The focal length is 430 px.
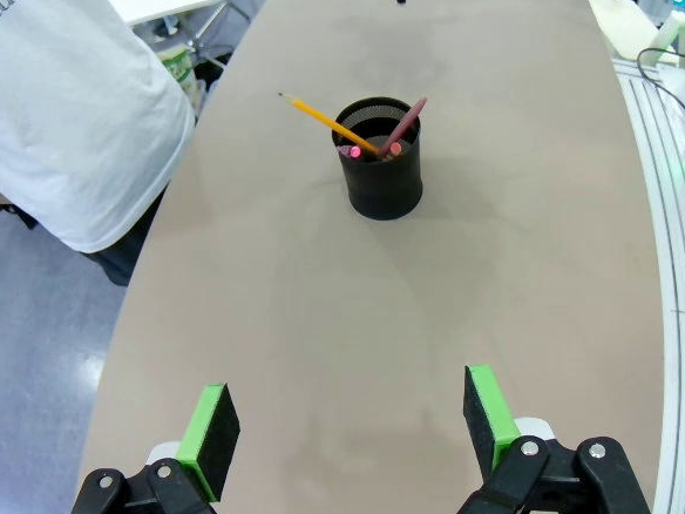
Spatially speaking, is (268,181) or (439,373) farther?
(268,181)

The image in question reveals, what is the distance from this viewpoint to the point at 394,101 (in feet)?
1.317

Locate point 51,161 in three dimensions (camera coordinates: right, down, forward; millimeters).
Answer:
(-402, -135, 482)

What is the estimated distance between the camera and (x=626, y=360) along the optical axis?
341mm

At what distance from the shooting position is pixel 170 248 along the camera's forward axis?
0.490m

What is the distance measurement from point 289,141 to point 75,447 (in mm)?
1613

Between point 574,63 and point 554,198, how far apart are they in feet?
0.834

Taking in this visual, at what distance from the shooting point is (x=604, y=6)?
0.865 metres

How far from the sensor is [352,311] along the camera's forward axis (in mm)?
416

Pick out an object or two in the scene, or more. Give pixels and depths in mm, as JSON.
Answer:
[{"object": "cup", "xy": [382, 173], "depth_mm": 379}]

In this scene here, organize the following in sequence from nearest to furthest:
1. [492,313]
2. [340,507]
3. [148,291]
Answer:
[340,507] < [492,313] < [148,291]

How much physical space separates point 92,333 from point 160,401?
1.464 metres

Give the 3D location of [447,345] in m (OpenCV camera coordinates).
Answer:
(0.098, 0.082, 0.384)

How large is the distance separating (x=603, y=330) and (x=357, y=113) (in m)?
0.323

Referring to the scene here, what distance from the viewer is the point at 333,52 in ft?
1.951

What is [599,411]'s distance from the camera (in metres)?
0.327

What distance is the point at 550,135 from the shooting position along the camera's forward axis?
0.465 metres

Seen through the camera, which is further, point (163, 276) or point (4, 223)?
point (4, 223)
